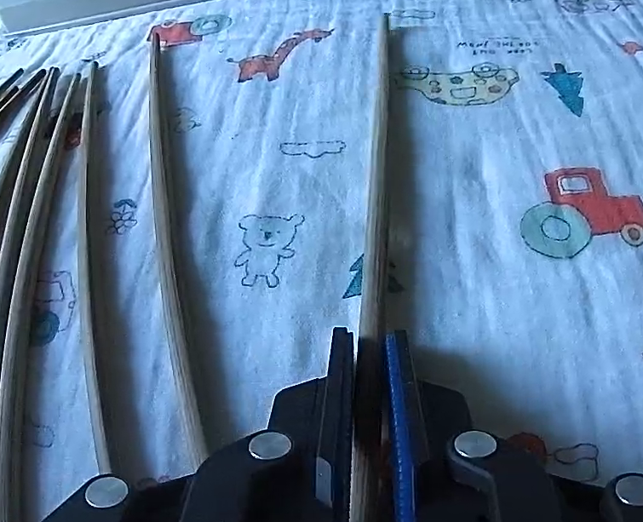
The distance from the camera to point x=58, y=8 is 272 mm.
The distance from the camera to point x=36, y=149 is 197 mm.
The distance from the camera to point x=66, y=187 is 184 mm.
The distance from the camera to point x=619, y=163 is 158 mm.
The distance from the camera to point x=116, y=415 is 130 mm.
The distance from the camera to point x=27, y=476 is 121 mm.
